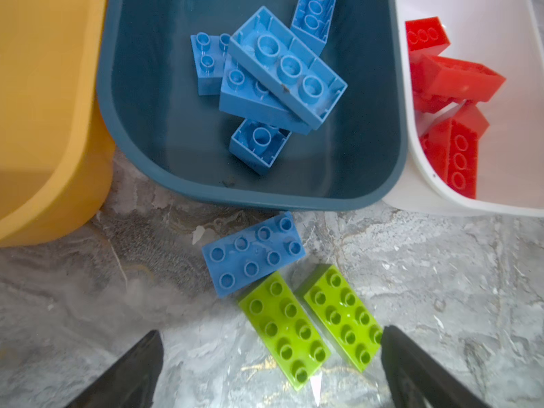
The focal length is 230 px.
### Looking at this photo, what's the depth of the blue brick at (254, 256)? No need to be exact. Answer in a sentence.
The distance from the camera to the blue brick at (254, 256) is 15 centimetres.

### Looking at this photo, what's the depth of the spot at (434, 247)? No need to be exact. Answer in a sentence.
The distance from the camera to the spot at (434, 247) is 21 centimetres.

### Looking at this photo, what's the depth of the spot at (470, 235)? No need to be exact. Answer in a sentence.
The distance from the camera to the spot at (470, 235) is 23 centimetres.

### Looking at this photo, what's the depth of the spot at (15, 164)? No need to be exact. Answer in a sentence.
The distance from the camera to the spot at (15, 164) is 14 centimetres.

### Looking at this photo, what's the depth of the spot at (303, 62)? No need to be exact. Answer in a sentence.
The distance from the camera to the spot at (303, 62) is 14 centimetres.

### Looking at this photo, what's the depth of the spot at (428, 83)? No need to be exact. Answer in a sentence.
The distance from the camera to the spot at (428, 83) is 19 centimetres.

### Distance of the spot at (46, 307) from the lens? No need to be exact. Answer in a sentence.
The depth at the spot at (46, 307) is 13 centimetres.

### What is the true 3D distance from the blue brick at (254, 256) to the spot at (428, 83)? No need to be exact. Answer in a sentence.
The actual distance between the blue brick at (254, 256) and the spot at (428, 83) is close to 19 centimetres.

